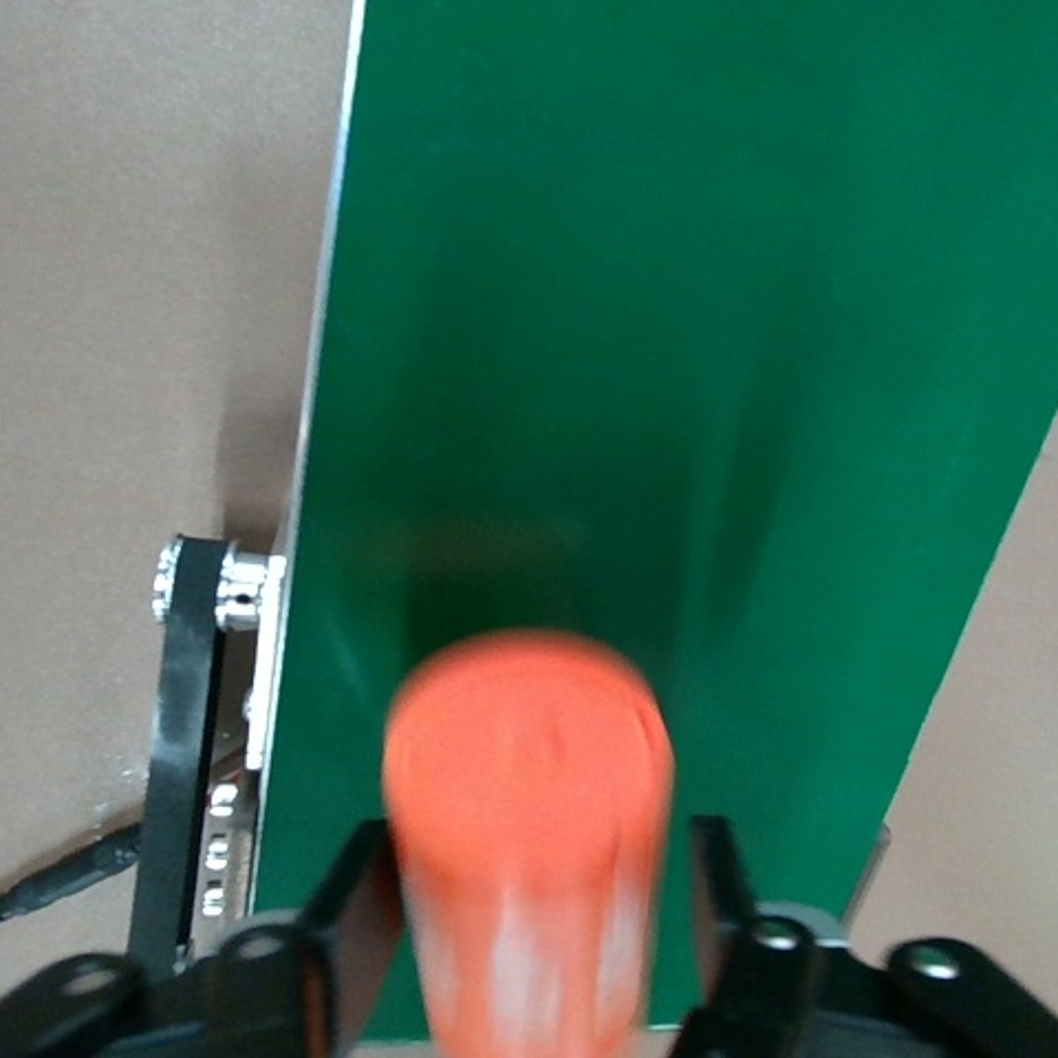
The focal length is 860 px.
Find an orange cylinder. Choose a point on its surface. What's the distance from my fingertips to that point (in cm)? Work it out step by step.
Where the fingertips would meet: at (546, 861), depth ≈ 16.4 cm
Orange cylinder: at (527, 761), depth ≈ 12.2 cm
Forward = object depth − fingertip depth = 12.2 − 16.4 = -4.2 cm
Right of the fingertips ≈ 0.0 cm
Down from the fingertips ≈ -3.0 cm
Distance = √(forward² + right² + down²) = √((-4.2)² + 0.0² + (-3.0)²) = 5.2 cm
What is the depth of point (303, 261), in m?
0.199
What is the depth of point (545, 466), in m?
0.158
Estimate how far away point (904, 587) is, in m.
0.185
